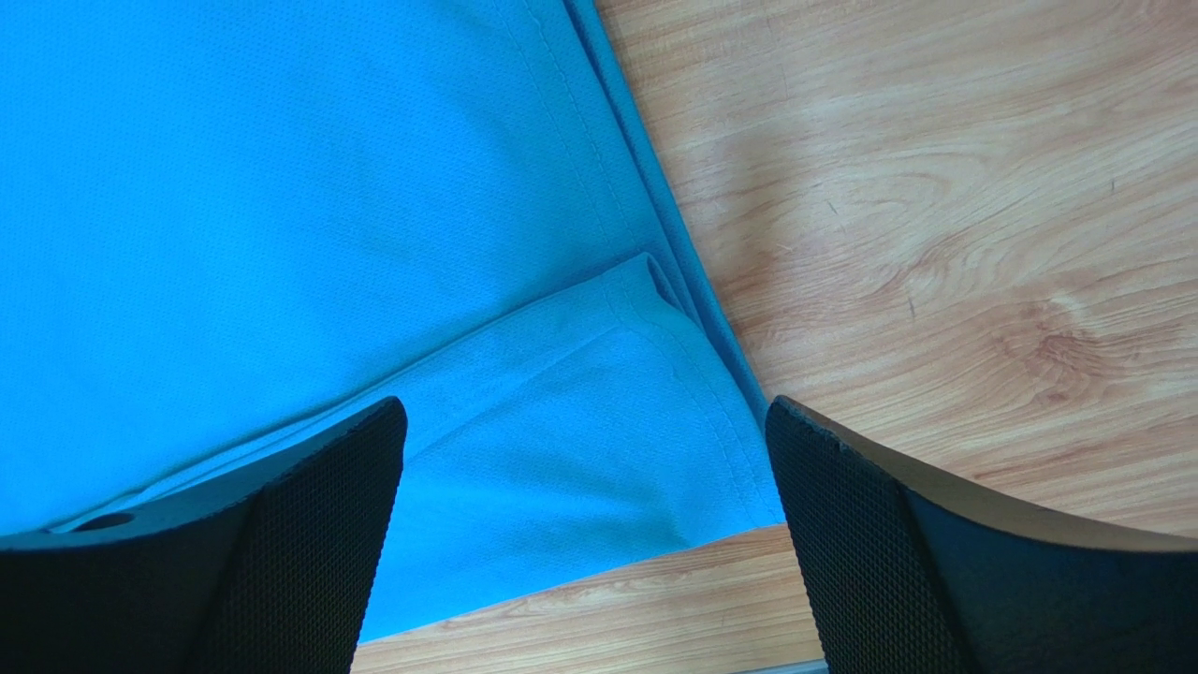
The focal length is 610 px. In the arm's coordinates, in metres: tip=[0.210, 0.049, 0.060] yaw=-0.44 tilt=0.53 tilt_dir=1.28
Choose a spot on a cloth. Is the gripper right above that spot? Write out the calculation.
Cloth: at (339, 212)
Where the gripper would land: (603, 338)
Error right in the picture ≈ -0.084 m
Error up in the picture ≈ 0.039 m
Picture right, in the arm's axes = (cos(yaw), sin(yaw)) = (cos(-0.44), sin(-0.44)) = (0.905, -0.426)
Picture up, in the arm's axes = (-sin(yaw), cos(yaw)) = (0.426, 0.905)
Move = error right × picture right + error up × picture up = -0.084 × (0.905, -0.426) + 0.039 × (0.426, 0.905) = (-0.059, 0.071) m
Target = tip + move = (0.210, 0.049) + (-0.059, 0.071) = (0.151, 0.120) m
Distance to move = √((-0.059)² + 0.071²) = 0.092 m
Lined up (within 0.02 m)? 0.092 ≥ 0.02, so no
